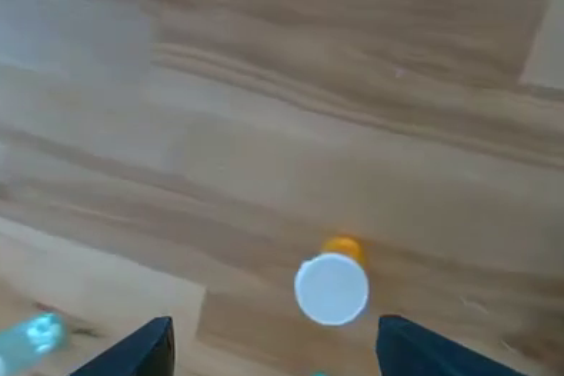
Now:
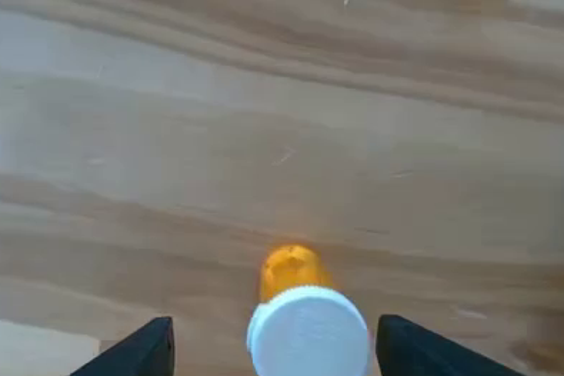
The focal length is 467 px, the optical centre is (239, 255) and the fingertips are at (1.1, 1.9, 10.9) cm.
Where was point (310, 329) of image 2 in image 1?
[332, 273]
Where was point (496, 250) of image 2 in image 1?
[498, 260]
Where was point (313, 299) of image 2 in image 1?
[337, 259]
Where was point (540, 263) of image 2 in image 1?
[534, 274]
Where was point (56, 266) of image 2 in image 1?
[189, 235]
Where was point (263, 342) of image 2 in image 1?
[303, 282]
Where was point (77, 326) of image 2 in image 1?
[194, 276]
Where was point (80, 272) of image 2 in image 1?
[203, 240]
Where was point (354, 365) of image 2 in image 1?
[359, 298]
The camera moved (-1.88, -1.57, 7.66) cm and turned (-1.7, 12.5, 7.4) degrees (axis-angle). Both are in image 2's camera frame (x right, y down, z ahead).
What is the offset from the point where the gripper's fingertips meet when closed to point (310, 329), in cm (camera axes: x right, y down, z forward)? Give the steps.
Same point in image 1: (332, 273)
Lens distortion: small
Without the rotation = (332, 273) rotated by (1.7, -12.5, -7.4) degrees = (230, 254)
Shift in x = 230 - 310 = -80 px
Pixels from centre = 230 - 239 = -9 px
Depth = (focal length * move right - pixels from centre * move ahead) / shift = (467 * (-1.88) - (-9) * 7.66) / (-80) = (-877.96 - (-68.94)) / (-80) = -809.02 / (-80) = 10.1 cm
Right of the camera = (x - centre x) * depth / focal length = (310 - 239) * 10.1 / 467 = 1.5 cm
Down from the camera = (y - centre y) * depth / focal length = (329 - 255) * 10.1 / 467 = 1.6 cm
Offset = (right, down, depth) - fingertips = (1.5, 1.6, 10.1) - (1.1, 1.9, 10.9) = (0.4, -0.3, -0.8) cm
If I closed now, would that point be between the fingertips? yes
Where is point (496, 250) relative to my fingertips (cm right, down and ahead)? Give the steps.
Same point in image 1: (498, 260)
Lens distortion: small
Without the rotation = (498, 260) rotated by (1.7, -12.5, -7.4) degrees = (376, 222)
Shift in x = 376 - 496 = -120 px
Pixels from centre = 376 - 239 = 137 px
Depth = (focal length * move right - pixels from centre * move ahead) / shift = (467 * (-1.88) - 137 * 7.66) / (-120) = (-877.96 - 1049.42) / (-120) = -1927.38 / (-120) = 16.1 cm
Right of the camera = (x - centre x) * depth / focal length = (496 - 239) * 16.1 / 467 = 8.9 cm
Down from the camera = (y - centre y) * depth / focal length = (250 - 255) * 16.1 / 467 = -0.2 cm
Offset = (right, down, depth) - fingertips = (8.9, -0.2, 16.1) - (1.1, 1.9, 10.9) = (7.8, -2.1, 5.2) cm
If I closed now, would that point be between the fingertips? no
